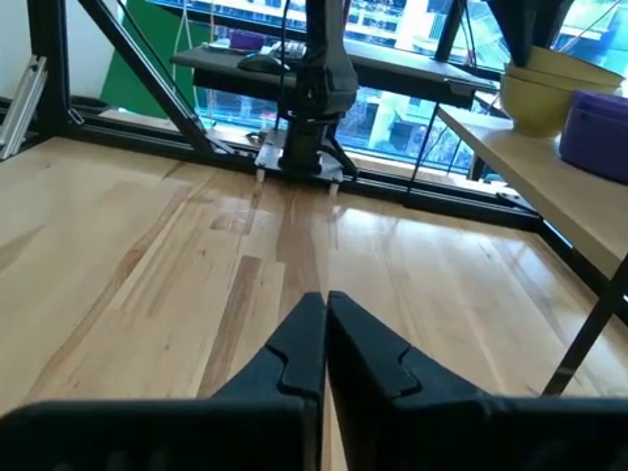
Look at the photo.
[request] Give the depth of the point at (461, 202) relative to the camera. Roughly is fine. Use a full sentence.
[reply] The camera depth at the point at (461, 202) is 63 centimetres.
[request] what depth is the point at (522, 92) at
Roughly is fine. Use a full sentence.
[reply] The point at (522, 92) appears at a camera distance of 47 centimetres.
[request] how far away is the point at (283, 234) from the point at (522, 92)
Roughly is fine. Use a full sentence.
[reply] Between the point at (522, 92) and the point at (283, 234), the distance is 30 centimetres.
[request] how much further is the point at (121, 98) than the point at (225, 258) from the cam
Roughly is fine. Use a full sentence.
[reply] The depth of the point at (121, 98) exceeds that of the point at (225, 258) by 216 centimetres.
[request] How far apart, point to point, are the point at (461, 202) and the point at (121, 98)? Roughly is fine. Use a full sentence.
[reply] The distance separating the point at (461, 202) and the point at (121, 98) is roughly 253 centimetres.
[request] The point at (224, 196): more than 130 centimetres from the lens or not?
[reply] No.
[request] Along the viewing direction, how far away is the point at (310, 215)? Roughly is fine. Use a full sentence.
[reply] In this image, the depth of the point at (310, 215) is roughly 53 centimetres.
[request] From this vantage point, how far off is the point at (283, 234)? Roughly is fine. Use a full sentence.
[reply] The z-distance from the camera to the point at (283, 234) is 48 centimetres.
